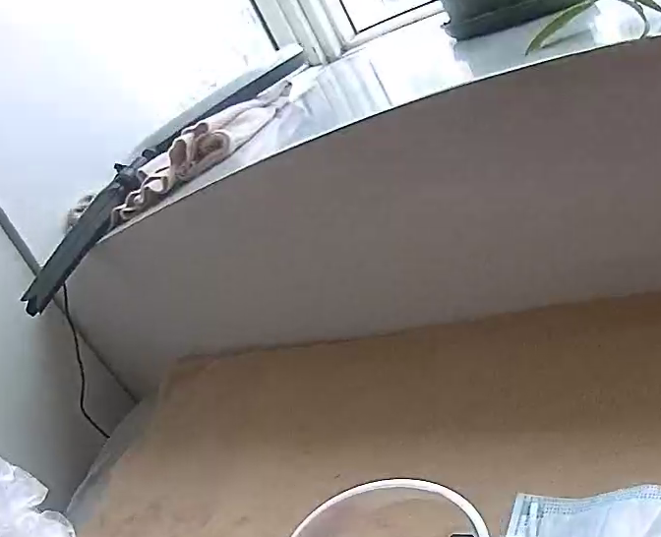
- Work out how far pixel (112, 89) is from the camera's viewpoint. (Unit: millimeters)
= 796
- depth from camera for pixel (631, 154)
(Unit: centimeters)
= 31.0
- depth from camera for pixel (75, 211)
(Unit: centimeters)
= 71.6
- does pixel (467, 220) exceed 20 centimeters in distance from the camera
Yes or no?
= Yes.
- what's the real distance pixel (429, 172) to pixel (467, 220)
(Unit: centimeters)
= 4.1
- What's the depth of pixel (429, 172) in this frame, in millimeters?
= 383
